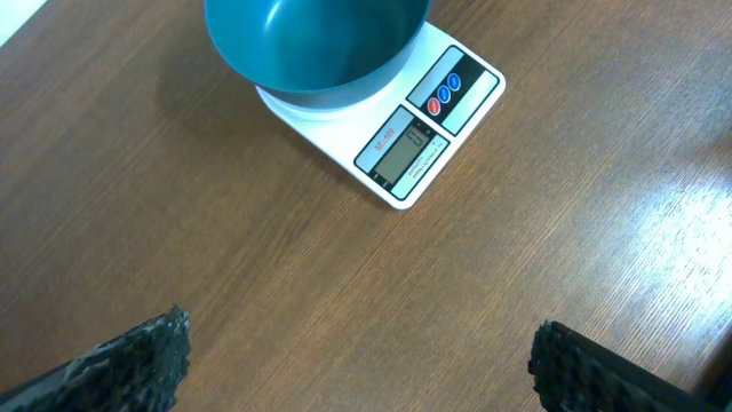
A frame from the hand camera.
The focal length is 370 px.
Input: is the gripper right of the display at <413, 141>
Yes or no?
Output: no
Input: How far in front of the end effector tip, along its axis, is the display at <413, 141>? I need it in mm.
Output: 243 mm
